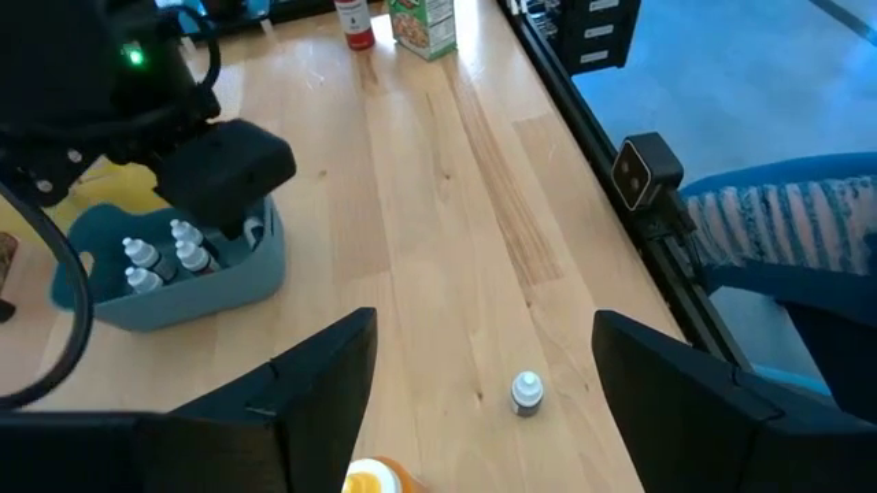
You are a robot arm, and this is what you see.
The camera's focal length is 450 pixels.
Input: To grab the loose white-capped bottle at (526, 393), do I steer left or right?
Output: right
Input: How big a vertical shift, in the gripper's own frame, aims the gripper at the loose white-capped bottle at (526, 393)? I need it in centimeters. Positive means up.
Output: -10.8
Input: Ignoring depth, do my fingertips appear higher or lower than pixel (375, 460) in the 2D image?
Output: higher
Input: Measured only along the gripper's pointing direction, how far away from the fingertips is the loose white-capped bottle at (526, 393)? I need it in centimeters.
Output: 11.4
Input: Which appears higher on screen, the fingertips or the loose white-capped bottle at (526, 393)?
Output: the fingertips
